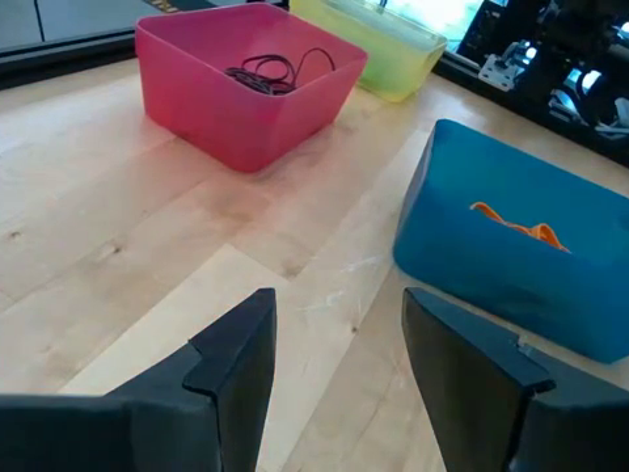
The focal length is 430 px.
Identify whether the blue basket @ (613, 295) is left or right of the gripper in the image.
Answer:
right
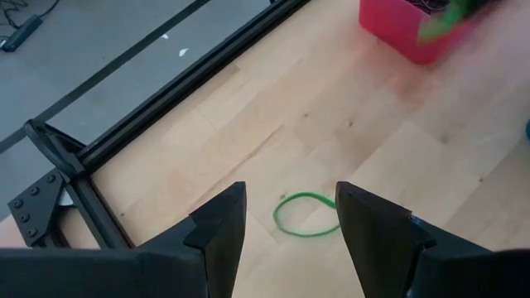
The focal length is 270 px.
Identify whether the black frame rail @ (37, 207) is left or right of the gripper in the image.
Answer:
left
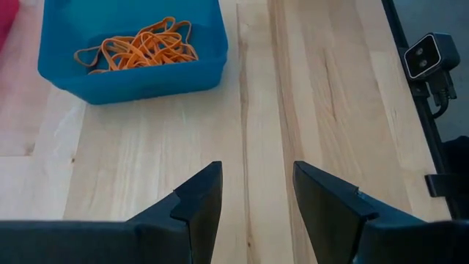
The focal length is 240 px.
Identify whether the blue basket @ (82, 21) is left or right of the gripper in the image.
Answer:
left
